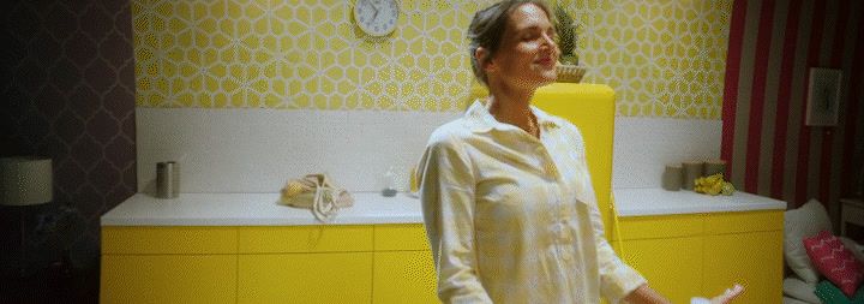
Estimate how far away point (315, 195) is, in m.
3.089
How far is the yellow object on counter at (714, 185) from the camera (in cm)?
379.5
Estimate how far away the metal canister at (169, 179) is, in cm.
329.1
